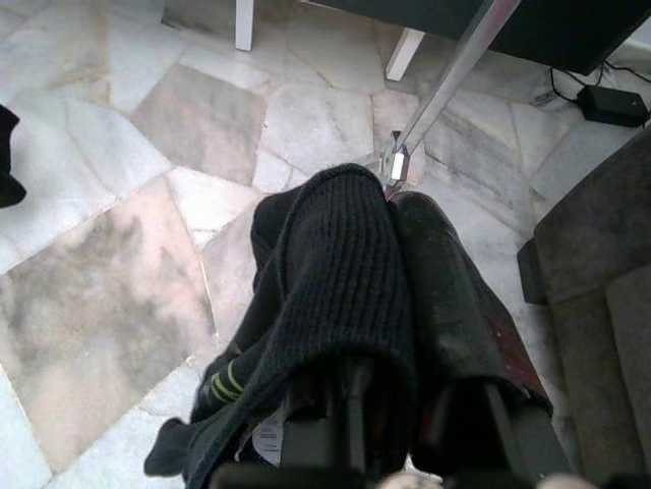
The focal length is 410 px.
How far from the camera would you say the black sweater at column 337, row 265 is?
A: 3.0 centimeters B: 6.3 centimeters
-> B
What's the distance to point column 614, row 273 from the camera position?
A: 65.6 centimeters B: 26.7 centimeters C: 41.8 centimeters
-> A
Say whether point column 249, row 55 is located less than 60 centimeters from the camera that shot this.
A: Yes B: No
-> B
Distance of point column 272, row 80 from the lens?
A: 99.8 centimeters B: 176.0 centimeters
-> A
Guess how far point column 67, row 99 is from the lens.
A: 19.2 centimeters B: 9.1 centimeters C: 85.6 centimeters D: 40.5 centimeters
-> C
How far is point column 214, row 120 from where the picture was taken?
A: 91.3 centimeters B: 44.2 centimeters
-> A
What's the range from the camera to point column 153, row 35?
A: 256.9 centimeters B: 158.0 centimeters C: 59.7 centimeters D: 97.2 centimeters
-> D
